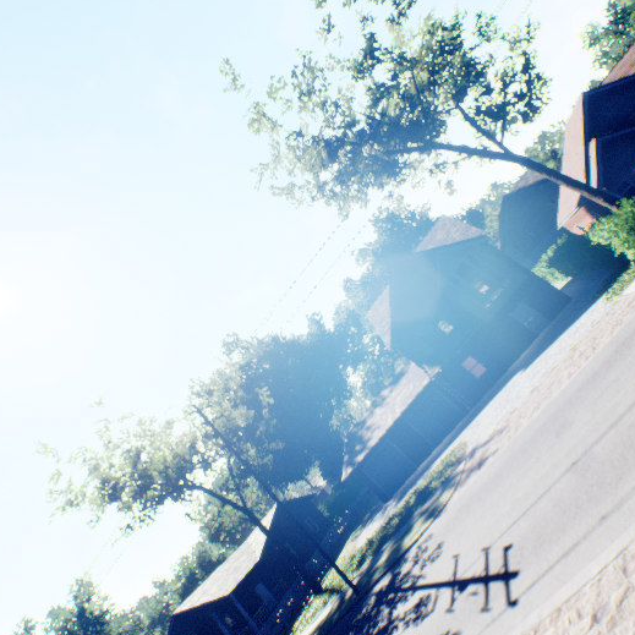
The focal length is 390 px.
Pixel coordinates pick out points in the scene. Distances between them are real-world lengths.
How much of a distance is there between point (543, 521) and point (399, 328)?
21475 mm

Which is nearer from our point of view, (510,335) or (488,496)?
(488,496)

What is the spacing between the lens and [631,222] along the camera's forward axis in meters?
16.4

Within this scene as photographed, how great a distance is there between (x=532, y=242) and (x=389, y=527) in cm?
4559

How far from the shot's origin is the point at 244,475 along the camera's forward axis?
3018 centimetres

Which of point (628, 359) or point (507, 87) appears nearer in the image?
point (628, 359)

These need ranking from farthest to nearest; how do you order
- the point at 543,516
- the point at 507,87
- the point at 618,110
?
1. the point at 618,110
2. the point at 507,87
3. the point at 543,516

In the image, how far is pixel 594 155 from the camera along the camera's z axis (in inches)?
931

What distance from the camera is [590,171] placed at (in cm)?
2460

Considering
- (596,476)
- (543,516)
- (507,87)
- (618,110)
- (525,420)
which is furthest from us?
(618,110)

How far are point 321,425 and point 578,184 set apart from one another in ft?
164

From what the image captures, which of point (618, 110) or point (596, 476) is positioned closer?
point (596, 476)

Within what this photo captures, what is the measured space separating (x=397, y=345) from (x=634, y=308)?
1746 centimetres

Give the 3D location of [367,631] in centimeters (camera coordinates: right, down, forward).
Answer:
(175, 1076, 1433)

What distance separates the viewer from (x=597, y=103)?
24697 millimetres

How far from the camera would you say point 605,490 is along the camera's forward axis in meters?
8.15

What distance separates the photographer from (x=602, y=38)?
75.9m

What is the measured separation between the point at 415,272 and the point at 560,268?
11992 mm

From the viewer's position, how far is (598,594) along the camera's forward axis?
20.9 ft

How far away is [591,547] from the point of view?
7304 mm

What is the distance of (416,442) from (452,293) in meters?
11.6

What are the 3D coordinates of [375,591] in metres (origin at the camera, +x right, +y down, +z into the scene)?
(2.40, 11.25, 17.09)

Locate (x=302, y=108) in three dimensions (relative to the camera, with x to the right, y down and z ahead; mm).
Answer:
(-685, -10222, 18340)
